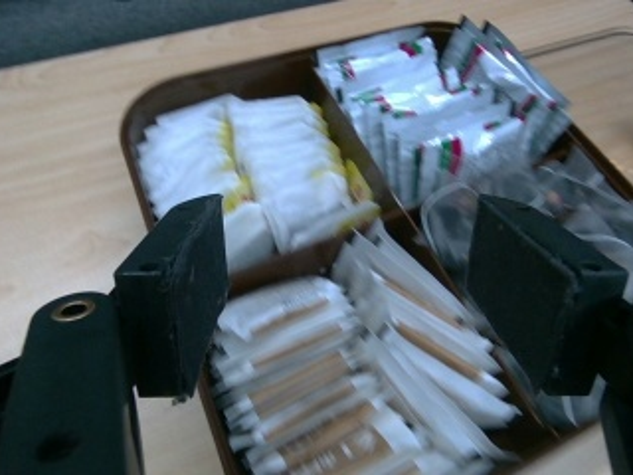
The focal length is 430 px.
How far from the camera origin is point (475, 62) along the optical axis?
278 mm

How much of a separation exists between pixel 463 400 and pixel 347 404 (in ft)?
0.169

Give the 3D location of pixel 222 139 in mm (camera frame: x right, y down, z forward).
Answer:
(-59, -61, 269)

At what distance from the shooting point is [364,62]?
281mm

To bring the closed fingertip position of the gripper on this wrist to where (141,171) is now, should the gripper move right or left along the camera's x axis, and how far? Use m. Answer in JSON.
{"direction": "left", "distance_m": 0.107}

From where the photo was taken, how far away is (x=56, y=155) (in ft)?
0.972

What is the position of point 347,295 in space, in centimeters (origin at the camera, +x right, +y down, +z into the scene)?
(1.6, 3.0, 21.7)

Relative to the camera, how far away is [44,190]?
0.923ft

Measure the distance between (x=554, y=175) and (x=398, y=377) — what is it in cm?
15.2

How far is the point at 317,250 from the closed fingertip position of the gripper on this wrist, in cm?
11.3

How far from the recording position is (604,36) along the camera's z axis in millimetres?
418

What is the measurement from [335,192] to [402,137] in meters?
0.051

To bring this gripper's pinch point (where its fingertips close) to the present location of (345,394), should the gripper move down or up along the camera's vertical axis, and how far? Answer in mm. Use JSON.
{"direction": "down", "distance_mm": 59}

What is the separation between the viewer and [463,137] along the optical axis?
0.238m

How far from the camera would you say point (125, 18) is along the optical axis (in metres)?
1.480

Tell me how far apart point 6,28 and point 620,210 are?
1.801 m

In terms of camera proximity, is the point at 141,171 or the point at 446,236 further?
the point at 141,171

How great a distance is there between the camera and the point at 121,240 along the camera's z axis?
0.879 feet

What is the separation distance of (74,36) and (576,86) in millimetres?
1557

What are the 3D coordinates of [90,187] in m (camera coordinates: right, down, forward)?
(-0.151, -0.034, 0.285)

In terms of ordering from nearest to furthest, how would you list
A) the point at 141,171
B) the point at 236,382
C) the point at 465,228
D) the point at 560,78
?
the point at 236,382 → the point at 465,228 → the point at 141,171 → the point at 560,78

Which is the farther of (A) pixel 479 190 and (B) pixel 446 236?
(A) pixel 479 190

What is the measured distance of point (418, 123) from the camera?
250mm

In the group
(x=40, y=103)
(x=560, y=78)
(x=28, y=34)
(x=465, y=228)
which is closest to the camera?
(x=465, y=228)

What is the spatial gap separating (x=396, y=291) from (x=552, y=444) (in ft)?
0.290

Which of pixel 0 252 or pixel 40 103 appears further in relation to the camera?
pixel 40 103

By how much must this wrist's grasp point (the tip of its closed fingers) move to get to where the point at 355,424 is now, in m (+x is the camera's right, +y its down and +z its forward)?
(0.006, 0.070, 0.064)
